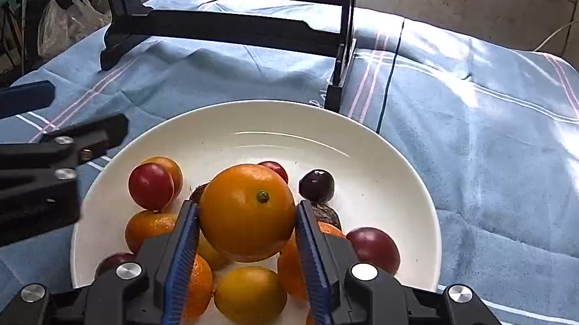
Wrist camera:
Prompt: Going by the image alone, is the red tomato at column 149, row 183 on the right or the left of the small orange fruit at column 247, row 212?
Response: left

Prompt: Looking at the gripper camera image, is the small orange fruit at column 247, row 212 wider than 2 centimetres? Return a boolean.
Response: true

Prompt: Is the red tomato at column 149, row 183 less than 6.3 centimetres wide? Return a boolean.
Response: true

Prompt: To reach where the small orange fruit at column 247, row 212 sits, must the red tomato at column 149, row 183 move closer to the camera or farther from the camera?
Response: closer

